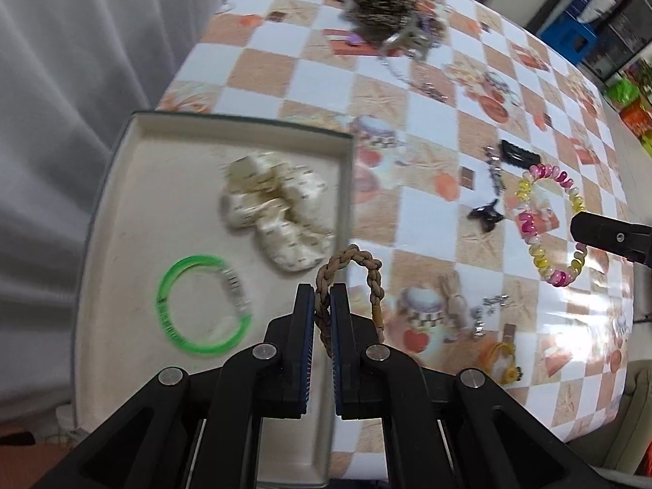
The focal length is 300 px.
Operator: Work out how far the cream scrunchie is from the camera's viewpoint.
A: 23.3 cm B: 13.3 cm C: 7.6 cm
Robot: A
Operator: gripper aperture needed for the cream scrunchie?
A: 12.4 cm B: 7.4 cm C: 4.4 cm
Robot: B
